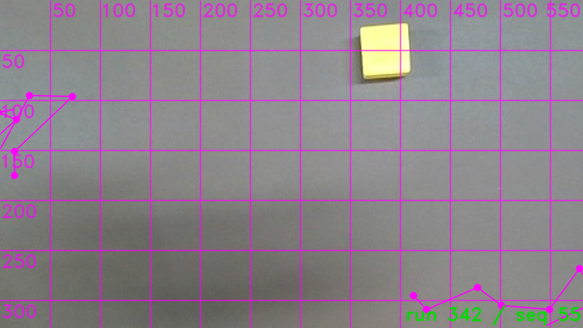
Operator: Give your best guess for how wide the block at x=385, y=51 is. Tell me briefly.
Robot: roughly 5.2 centimetres
